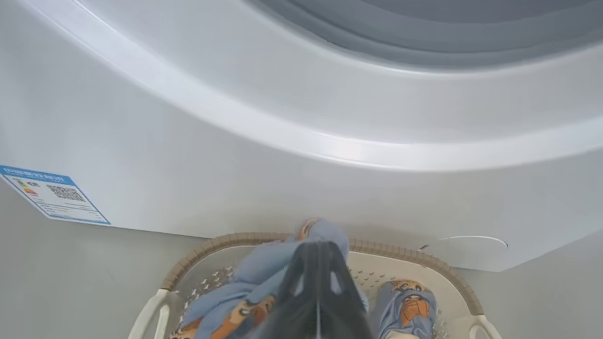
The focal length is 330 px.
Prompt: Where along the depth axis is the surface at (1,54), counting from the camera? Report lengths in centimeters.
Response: That's 18 cm.

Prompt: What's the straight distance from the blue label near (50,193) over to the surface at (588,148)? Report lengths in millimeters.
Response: I get 443 mm.

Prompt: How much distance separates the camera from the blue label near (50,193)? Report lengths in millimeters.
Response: It's about 319 mm away.

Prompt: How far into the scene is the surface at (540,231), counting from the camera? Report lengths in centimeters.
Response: Around 32 cm.

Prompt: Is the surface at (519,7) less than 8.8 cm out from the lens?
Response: No

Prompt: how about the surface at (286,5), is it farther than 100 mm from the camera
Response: Yes

